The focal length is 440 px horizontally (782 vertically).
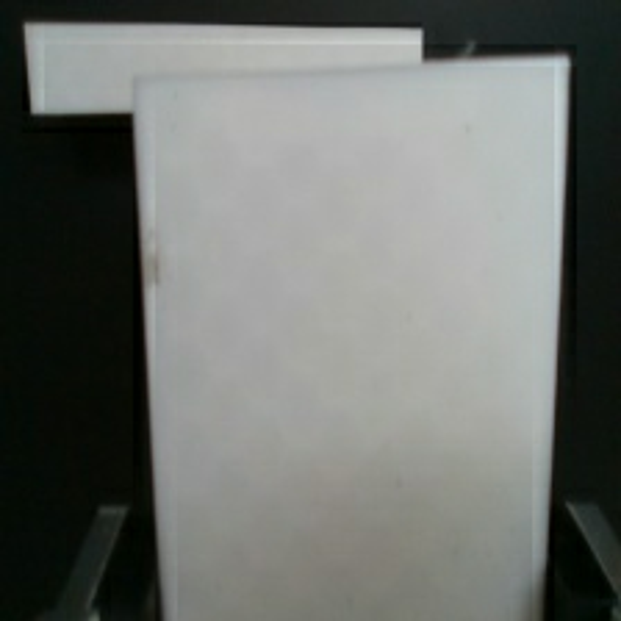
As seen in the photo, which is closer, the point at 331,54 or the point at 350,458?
the point at 350,458

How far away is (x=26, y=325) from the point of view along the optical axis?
0.22 meters

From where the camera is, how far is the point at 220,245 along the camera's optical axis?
0.206 feet

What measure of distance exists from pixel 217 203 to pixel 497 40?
213mm

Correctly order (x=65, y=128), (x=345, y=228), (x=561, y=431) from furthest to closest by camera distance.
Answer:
(x=561, y=431), (x=65, y=128), (x=345, y=228)

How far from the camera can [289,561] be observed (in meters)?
0.07

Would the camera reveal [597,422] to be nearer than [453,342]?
No

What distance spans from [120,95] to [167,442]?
0.15m

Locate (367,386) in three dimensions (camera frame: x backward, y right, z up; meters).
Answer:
(-0.066, 0.008, -0.007)

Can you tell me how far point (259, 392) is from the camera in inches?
2.60

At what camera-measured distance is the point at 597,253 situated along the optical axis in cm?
25.1

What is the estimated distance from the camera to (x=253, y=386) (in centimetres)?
6.6

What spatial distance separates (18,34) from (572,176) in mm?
287

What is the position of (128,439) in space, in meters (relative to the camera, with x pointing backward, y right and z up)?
(-0.236, -0.100, -0.041)

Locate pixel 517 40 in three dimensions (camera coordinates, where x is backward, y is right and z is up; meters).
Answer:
(-0.231, 0.106, 0.079)

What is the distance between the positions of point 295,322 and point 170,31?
0.15 meters

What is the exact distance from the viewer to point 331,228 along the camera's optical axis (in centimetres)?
6.3

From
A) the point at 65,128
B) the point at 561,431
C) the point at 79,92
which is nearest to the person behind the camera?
the point at 79,92

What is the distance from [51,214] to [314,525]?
203mm

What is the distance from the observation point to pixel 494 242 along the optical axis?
6.4 centimetres

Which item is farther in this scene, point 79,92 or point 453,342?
point 79,92

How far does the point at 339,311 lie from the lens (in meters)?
0.07

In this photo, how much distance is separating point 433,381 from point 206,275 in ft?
0.12
